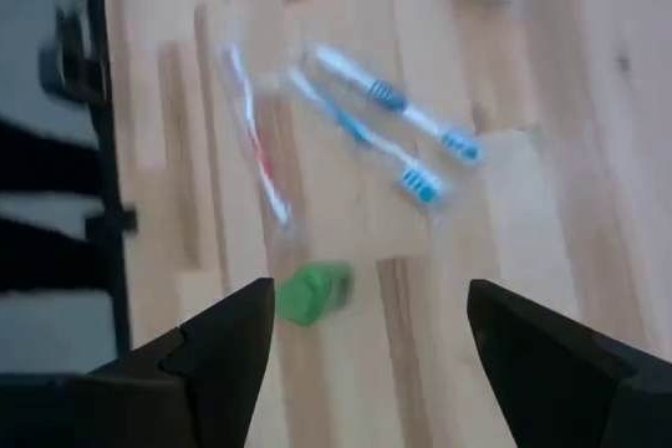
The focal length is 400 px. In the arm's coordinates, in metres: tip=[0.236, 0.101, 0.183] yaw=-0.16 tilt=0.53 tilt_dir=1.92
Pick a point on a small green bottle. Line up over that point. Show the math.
Small green bottle: at (311, 295)
Going straight down, the gripper lands at: (421, 277)
Error right in the picture ≈ -0.056 m
Error up in the picture ≈ -0.009 m
Picture right, in the arm's axes = (cos(yaw), sin(yaw)) = (cos(-0.16), sin(-0.16)) = (0.987, -0.159)
Picture up, in the arm's axes = (-sin(yaw), cos(yaw)) = (0.159, 0.987)
Move = error right × picture right + error up × picture up = -0.056 × (0.987, -0.159) + (-0.009) × (0.159, 0.987) = (-0.057, 0.000) m
Goal = tip + move = (0.236, 0.101) + (-0.057, 0.000) = (0.179, 0.101) m
Distance to move = √((-0.057)² + 0.000²) = 0.057 m
Lined up before moving (within 0.02 m)? 0.057 ≥ 0.02, so no
